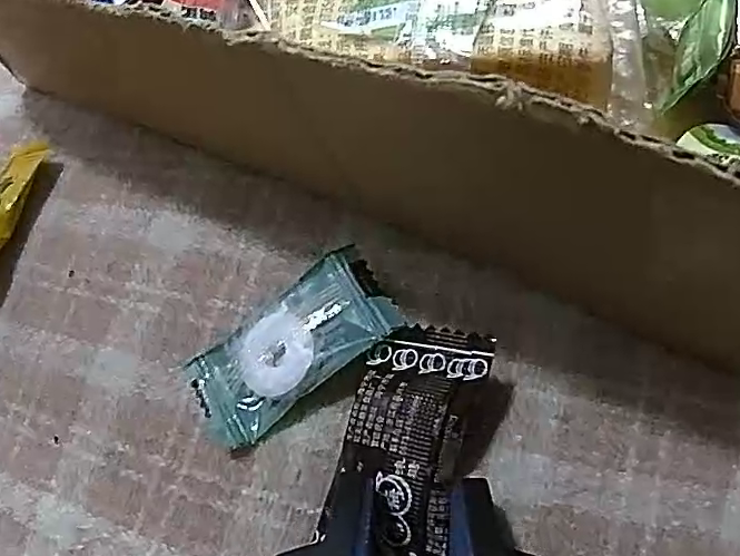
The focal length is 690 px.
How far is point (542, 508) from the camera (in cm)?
12.6
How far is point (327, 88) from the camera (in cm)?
10.4
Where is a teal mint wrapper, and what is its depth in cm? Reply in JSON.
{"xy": [288, 350], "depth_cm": 14.3}
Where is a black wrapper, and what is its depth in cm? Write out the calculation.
Location: (416, 467)
Opposite edges: (343, 439), (461, 467)
Apparent size = √((461 − 343)² + (467 − 439)²) = 121 px
True size ≈ 2.3 cm
Depth = focal length × true size ÷ apparent size = 690 × 2.3 ÷ 121 = 13.1 cm
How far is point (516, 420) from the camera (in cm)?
13.4
